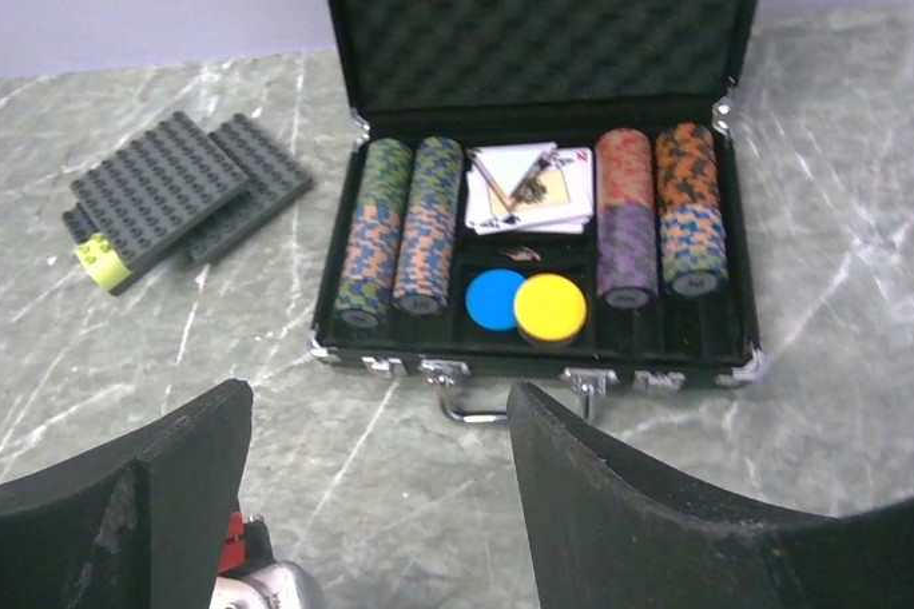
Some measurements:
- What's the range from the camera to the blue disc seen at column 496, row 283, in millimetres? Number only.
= 440
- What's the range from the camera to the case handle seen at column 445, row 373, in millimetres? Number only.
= 395
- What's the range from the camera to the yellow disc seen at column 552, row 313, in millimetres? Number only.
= 411
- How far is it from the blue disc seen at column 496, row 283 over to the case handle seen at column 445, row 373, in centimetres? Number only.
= 8.8
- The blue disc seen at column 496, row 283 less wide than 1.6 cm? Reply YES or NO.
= NO.
